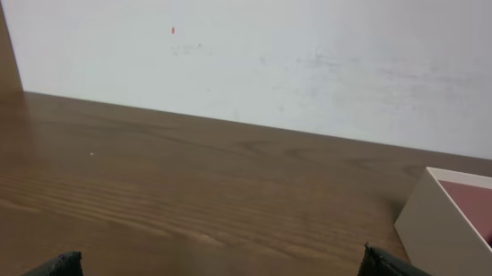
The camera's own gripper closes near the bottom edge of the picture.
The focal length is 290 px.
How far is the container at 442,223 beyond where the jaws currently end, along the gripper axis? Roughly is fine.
Approx. 155 mm.

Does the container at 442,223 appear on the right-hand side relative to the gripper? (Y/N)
Y.

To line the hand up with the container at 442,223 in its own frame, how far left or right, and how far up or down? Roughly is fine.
220 mm to the right; 105 mm down.

